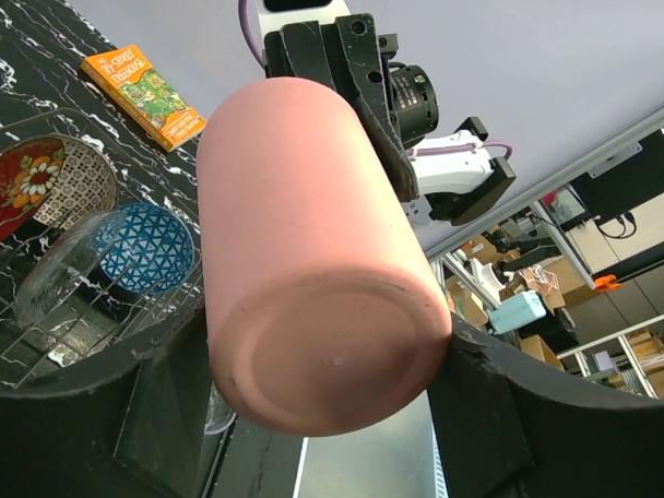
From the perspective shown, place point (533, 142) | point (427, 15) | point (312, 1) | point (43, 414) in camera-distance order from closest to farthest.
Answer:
point (43, 414)
point (312, 1)
point (427, 15)
point (533, 142)

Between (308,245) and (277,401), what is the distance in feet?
0.142

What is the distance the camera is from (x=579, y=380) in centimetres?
7.6

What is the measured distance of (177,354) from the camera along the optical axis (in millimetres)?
96

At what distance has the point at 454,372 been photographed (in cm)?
10.2

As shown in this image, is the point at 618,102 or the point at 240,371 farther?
the point at 618,102

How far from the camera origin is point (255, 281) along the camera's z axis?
0.315 ft

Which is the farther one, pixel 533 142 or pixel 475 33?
pixel 533 142

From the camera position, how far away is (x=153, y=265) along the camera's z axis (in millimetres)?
528

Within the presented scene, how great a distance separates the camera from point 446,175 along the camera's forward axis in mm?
461

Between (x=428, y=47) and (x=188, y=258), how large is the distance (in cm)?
60.5

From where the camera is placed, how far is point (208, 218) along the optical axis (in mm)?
124

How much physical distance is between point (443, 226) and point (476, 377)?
0.970 meters

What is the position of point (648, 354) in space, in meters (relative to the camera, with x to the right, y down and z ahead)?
(2.648, 0.883, 3.545)

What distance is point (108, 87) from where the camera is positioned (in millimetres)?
721

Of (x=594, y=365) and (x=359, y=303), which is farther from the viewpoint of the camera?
(x=594, y=365)

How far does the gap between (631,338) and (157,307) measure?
14.205ft

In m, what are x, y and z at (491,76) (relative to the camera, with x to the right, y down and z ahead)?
(0.312, -0.335, 0.825)

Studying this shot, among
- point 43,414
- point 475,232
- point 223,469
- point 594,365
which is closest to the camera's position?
point 43,414

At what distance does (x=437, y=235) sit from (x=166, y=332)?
98.8 centimetres

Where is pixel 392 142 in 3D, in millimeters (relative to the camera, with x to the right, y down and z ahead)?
(27, -47, 189)

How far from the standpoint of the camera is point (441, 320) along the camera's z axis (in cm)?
10.5

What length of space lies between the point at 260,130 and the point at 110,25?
916mm
